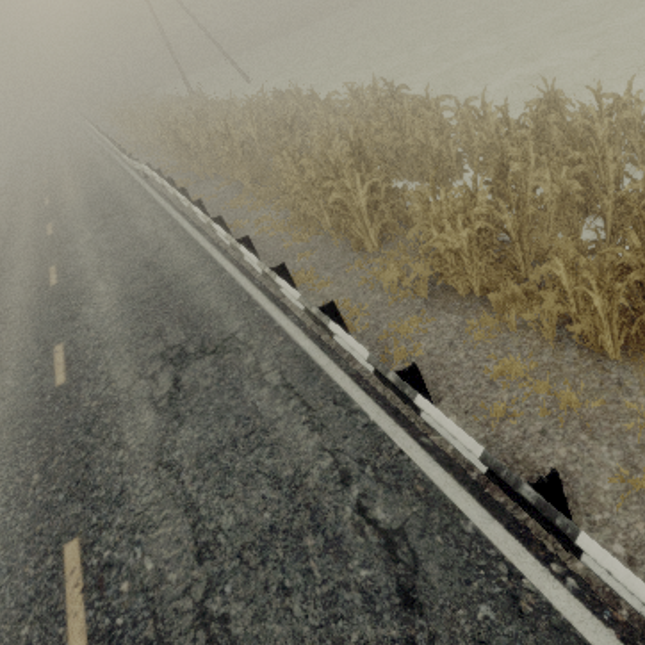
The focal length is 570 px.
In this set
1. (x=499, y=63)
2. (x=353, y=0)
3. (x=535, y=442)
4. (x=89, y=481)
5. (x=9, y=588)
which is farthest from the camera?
(x=353, y=0)

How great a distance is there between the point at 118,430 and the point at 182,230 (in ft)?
26.0

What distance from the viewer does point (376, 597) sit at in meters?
5.06

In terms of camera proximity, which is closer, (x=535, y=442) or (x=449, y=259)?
(x=535, y=442)

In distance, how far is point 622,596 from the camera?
3720mm

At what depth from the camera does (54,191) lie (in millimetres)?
27294

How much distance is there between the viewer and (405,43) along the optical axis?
30621 millimetres

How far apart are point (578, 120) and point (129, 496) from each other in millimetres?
9032

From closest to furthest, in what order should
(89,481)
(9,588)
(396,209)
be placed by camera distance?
(9,588) → (89,481) → (396,209)

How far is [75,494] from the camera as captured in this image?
309 inches

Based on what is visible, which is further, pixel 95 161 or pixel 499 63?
pixel 95 161

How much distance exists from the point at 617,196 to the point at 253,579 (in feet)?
21.4

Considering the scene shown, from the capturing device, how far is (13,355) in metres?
12.6

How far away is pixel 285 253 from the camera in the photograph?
12.0 metres

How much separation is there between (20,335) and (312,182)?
7.57m

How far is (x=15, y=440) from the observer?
9.63 m

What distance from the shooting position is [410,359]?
7.68 meters

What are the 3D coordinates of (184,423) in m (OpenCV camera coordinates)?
(-1.85, 1.32, 8.17)

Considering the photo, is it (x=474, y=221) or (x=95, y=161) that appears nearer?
(x=474, y=221)

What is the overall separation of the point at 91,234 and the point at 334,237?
10316 millimetres

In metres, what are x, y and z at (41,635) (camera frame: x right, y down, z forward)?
(-2.73, 3.03, 6.25)

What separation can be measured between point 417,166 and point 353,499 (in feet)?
28.3
